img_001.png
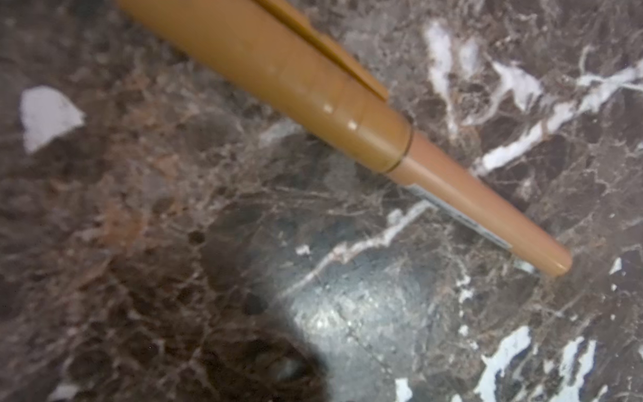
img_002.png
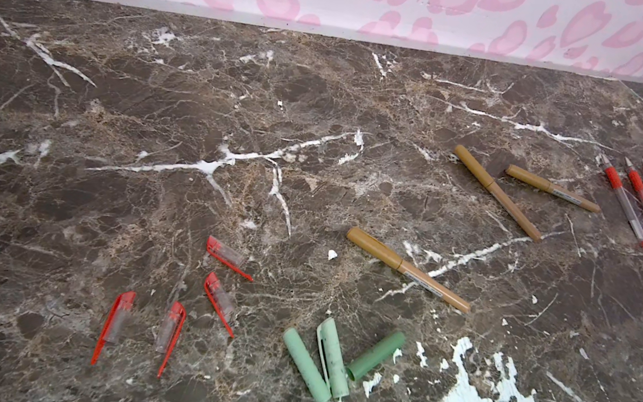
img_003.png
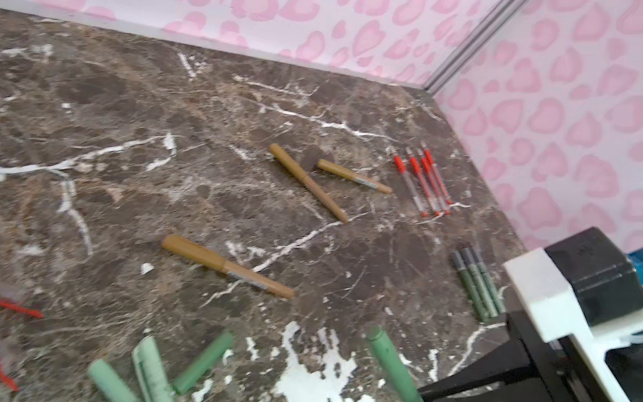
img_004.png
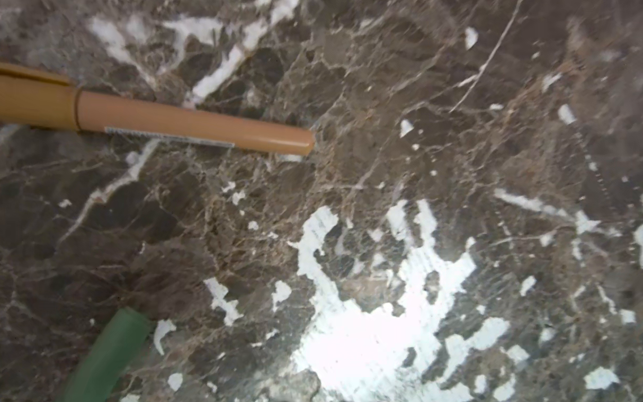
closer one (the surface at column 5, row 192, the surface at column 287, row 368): The surface at column 5, row 192
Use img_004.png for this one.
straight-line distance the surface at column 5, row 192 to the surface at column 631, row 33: 302 mm
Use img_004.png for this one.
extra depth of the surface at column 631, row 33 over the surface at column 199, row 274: 68 mm
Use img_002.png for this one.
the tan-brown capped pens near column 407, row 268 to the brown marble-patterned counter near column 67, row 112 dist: 347 mm
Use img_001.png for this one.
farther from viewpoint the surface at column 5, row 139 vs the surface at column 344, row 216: The surface at column 344, row 216
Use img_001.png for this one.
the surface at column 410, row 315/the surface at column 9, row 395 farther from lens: The surface at column 410, row 315
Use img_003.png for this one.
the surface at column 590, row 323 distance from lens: 165 mm
